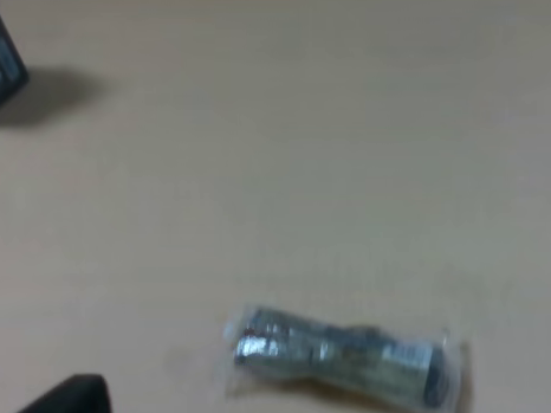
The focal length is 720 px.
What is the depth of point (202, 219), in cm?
47.6
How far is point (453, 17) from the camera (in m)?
0.613
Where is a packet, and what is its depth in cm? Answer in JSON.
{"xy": [348, 363], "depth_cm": 37.0}
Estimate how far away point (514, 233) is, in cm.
46.7
